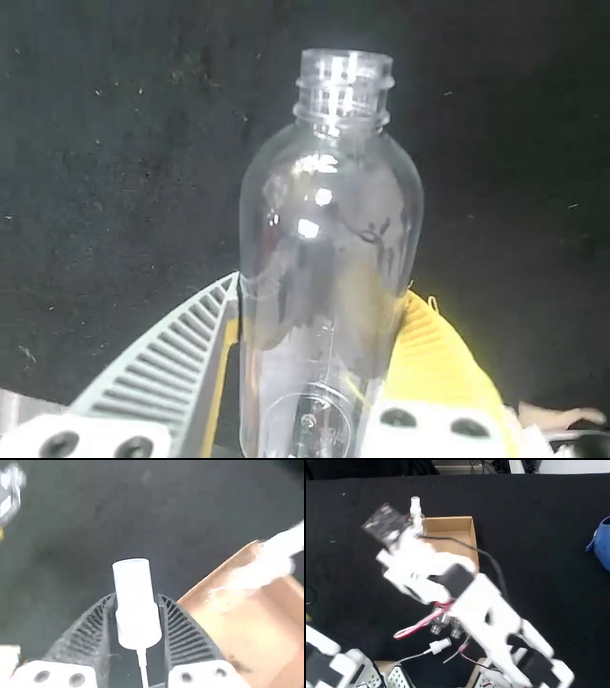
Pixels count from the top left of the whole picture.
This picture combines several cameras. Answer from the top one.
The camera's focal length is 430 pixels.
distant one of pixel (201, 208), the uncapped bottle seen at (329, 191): pixel (201, 208)
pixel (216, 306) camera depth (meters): 0.111
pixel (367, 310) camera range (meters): 0.097
